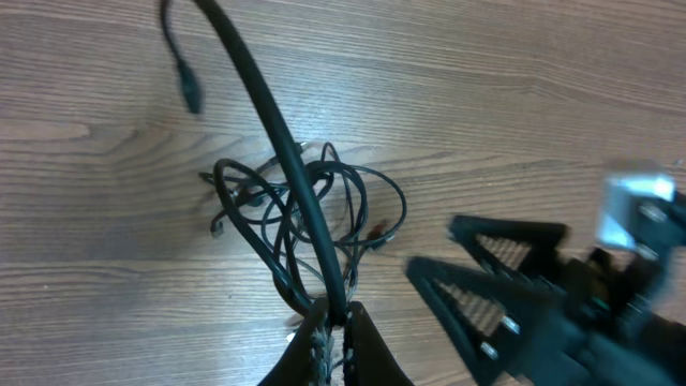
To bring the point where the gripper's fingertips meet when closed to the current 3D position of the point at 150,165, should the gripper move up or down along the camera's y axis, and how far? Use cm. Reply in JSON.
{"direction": "up", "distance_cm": 6.0}

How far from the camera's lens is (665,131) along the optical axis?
525 millimetres

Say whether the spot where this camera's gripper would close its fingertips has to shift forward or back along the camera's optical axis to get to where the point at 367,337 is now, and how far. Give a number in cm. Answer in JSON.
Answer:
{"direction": "back", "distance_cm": 2.5}

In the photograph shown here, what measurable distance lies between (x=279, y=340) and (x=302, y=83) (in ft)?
0.907

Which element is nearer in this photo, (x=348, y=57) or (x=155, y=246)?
(x=155, y=246)

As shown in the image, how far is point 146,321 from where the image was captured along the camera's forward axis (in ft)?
1.107

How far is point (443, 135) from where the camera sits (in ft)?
1.355

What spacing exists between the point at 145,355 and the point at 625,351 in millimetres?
384

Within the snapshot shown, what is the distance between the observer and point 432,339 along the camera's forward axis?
1.442 feet

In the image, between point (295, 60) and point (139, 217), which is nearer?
point (139, 217)

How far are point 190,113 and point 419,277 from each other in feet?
0.850

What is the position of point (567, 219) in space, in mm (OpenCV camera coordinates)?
(314, 36, 486)

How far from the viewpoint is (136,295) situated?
33.2cm

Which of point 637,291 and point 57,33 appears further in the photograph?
point 57,33

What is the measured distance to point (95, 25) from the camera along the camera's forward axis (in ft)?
0.986

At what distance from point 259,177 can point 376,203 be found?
0.435ft

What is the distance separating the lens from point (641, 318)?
0.579ft

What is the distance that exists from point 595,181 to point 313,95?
422mm

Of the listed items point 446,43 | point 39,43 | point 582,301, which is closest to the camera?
point 582,301

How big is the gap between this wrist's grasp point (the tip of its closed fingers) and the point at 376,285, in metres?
0.324

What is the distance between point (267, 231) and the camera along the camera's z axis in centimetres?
36.2

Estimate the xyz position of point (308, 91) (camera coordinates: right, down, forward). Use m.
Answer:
(-0.037, -0.106, 0.361)

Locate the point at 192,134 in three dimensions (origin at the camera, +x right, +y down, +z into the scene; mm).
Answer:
(-145, -57, 332)

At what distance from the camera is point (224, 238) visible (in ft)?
1.152

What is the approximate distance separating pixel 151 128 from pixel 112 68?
60mm

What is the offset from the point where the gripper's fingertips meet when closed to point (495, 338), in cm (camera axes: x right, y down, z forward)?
(8.2, 4.4, 9.0)

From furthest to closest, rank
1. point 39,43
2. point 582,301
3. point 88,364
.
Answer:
1. point 88,364
2. point 39,43
3. point 582,301
